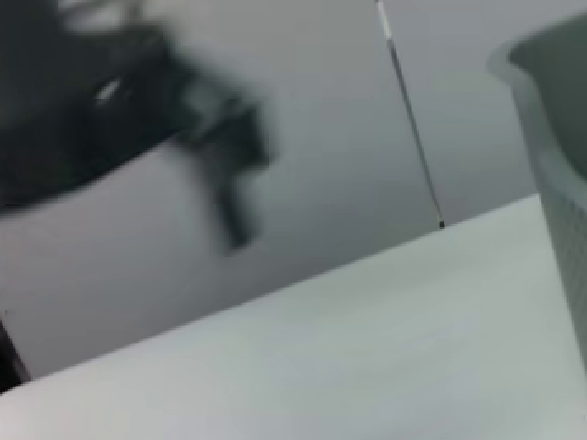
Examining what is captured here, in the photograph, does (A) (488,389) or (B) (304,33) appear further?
(B) (304,33)

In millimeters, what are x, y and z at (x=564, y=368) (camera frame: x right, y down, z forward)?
(153, 83, 549)

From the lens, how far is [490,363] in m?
0.579

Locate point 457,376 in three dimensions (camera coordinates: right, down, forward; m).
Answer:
(0.096, 0.092, 0.577)

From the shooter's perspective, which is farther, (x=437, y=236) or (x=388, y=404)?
(x=437, y=236)

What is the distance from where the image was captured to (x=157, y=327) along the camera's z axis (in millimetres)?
941

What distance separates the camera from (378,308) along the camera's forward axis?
2.266ft

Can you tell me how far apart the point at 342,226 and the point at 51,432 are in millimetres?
331

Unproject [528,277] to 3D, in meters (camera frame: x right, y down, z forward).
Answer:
(0.158, 0.038, 0.660)

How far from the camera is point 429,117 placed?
2.840 feet

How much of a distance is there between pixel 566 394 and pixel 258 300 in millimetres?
300

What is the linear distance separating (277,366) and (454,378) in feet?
0.440

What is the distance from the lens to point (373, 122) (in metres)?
0.866

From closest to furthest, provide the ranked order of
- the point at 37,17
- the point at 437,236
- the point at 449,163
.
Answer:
1. the point at 37,17
2. the point at 437,236
3. the point at 449,163

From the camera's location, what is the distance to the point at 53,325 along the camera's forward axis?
0.941 metres

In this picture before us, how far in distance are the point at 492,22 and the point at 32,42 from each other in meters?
0.521

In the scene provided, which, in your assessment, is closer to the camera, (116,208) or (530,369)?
(530,369)

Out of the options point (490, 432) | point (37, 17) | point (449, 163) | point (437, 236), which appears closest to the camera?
point (37, 17)

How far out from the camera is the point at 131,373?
723mm

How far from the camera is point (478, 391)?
555mm

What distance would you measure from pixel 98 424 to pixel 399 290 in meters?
0.223

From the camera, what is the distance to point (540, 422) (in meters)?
0.510

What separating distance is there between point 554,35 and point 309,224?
0.456 meters
